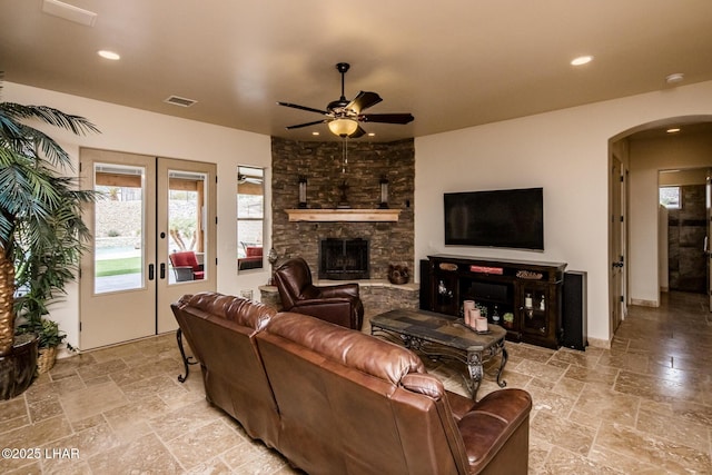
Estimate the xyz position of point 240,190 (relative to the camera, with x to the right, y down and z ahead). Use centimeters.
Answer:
(-181, -73, 557)

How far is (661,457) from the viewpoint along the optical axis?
2.22 m

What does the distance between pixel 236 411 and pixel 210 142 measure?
388cm

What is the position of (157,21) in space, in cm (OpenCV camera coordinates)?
(-139, -151, 247)

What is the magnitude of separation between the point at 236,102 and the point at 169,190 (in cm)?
154

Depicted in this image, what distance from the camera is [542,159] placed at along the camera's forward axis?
461cm

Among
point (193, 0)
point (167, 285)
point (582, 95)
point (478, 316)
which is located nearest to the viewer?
point (193, 0)

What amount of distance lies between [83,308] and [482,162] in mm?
5429

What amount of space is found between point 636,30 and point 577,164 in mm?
1973

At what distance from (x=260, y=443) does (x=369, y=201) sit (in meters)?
4.42

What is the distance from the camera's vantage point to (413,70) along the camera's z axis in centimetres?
329

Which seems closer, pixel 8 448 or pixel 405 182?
pixel 8 448

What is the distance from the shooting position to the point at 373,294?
5.87 meters

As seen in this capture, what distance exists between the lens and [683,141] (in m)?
5.68

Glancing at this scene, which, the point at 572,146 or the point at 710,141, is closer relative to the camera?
the point at 572,146

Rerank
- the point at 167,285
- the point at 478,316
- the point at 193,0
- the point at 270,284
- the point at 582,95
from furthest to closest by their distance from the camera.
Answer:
the point at 270,284 → the point at 167,285 → the point at 582,95 → the point at 478,316 → the point at 193,0

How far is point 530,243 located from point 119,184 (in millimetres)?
5206

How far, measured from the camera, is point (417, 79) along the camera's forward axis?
3486mm

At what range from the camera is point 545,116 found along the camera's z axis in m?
4.55

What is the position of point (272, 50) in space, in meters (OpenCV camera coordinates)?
(-0.69, -1.53, 2.89)

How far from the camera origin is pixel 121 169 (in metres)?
4.34

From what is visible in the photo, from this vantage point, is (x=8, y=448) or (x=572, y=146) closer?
(x=8, y=448)

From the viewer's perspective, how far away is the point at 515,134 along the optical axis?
190 inches
